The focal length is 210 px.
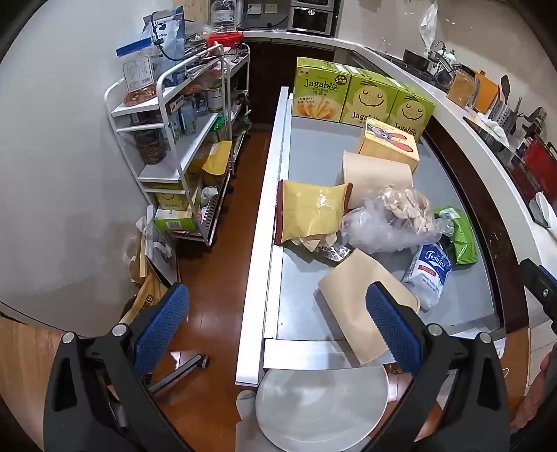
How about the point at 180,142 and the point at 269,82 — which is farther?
the point at 269,82

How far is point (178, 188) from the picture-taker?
636 millimetres

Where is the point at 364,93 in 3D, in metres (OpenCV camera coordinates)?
(0.172, -0.263, 0.334)

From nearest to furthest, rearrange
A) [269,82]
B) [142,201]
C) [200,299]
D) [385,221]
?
[385,221]
[142,201]
[200,299]
[269,82]

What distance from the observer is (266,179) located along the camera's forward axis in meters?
0.265

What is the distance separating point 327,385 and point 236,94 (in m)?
1.408

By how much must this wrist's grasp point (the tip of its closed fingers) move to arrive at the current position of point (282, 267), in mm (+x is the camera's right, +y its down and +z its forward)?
(7, 7, 91)

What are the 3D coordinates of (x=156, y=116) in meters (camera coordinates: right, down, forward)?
(-0.335, -0.312, 0.474)

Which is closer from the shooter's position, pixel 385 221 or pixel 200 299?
pixel 385 221

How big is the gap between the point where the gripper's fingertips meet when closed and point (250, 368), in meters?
0.085

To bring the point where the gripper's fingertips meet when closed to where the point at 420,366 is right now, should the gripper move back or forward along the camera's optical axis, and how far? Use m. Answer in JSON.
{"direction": "back", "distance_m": 0.080}

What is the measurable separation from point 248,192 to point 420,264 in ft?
3.617

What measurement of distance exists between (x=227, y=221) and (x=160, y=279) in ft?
1.682

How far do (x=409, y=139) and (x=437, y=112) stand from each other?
22.5 cm

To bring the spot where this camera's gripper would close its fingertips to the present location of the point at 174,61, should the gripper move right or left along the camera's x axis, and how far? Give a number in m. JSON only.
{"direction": "left", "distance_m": 0.260}

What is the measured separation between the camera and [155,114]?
0.471 metres

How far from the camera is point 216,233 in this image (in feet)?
3.454

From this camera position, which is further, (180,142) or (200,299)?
(200,299)

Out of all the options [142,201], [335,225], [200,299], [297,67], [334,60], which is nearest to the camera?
[335,225]

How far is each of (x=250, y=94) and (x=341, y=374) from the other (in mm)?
1617

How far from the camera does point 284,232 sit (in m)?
0.224

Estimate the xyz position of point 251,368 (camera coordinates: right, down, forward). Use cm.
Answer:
(-2.0, 11.6, 14.7)

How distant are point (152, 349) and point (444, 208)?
372mm

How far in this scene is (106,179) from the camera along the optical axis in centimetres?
44.5

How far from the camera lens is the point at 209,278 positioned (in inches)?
36.40

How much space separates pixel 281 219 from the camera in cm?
23.5

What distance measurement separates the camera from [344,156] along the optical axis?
0.797 ft
